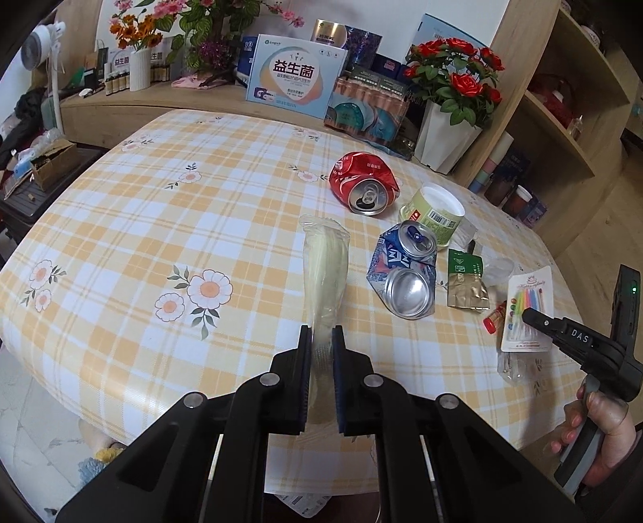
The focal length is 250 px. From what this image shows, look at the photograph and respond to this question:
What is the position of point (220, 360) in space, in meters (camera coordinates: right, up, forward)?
(-0.074, -0.072, 0.162)

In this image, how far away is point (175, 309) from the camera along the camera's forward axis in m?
0.174

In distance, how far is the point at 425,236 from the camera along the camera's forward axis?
283 millimetres

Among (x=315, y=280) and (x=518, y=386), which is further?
(x=518, y=386)

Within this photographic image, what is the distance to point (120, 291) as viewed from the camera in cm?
16.4

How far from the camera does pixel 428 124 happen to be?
0.566m

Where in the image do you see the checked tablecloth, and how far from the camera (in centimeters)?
(160, 225), 22.1 centimeters

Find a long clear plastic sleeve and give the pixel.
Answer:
(324, 274)

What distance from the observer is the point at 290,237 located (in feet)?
0.862

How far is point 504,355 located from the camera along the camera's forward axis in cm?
23.9

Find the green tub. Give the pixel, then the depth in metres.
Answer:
[437,211], 0.283 metres

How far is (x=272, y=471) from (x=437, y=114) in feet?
2.453

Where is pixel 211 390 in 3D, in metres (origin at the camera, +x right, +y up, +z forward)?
(-0.077, -0.090, 0.145)

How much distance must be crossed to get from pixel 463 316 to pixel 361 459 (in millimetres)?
203

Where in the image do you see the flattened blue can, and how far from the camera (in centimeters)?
[406, 274], 24.0 centimeters

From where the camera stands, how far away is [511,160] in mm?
715

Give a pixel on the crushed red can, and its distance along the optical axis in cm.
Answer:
(364, 187), 29.5 cm

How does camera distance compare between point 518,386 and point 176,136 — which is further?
point 176,136

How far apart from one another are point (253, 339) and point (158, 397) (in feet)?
0.290

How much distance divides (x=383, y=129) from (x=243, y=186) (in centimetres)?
45.7

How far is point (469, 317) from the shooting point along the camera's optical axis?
26.3cm

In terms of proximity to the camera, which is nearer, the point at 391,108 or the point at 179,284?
the point at 179,284
